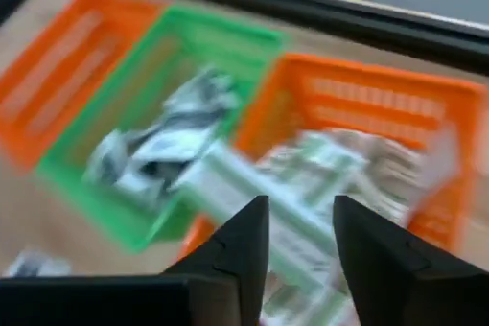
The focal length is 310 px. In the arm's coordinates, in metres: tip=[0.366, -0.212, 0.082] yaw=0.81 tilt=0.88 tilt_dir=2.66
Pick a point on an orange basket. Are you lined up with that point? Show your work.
Orange basket: at (31, 104)
Spot straight below the gripper: (325, 231)
Gap right in the image: about -0.258 m
Gap up in the image: about 0.131 m
Image right, in the arm's axes = (cos(yaw), sin(yaw)) = (cos(0.81), sin(0.81)) = (0.689, 0.724)
Image up, in the arm's axes = (-sin(yaw), cos(yaw)) = (-0.724, 0.689)
Move = gap right * image right + gap up * image up = -0.258 * (0.689, 0.724) + 0.131 * (-0.724, 0.689) = (-0.273, -0.097) m
New position = tip + move = (0.366, -0.212) + (-0.273, -0.097) = (0.093, -0.309) m
Distance to move = sqrt((-0.273)^2 + (-0.097)^2) = 0.290 m
Lined up (within 0.02 m)? 0.290 >= 0.02, so no
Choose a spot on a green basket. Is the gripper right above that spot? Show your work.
Green basket: at (195, 38)
Spot straight below the gripper: (325, 231)
Gap right in the image: about -0.094 m
Gap up in the image: about 0.159 m
Image right, in the arm's axes = (cos(yaw), sin(yaw)) = (cos(0.81), sin(0.81)) = (0.689, 0.724)
Image up, in the arm's axes = (-sin(yaw), cos(yaw)) = (-0.724, 0.689)
Move = gap right * image right + gap up * image up = -0.094 * (0.689, 0.724) + 0.159 * (-0.724, 0.689) = (-0.180, 0.041) m
New position = tip + move = (0.366, -0.212) + (-0.180, 0.041) = (0.186, -0.171) m
Distance to move = sqrt((-0.180)^2 + 0.041^2) = 0.185 m
Lined up (within 0.02 m)? 0.185 >= 0.02, so no
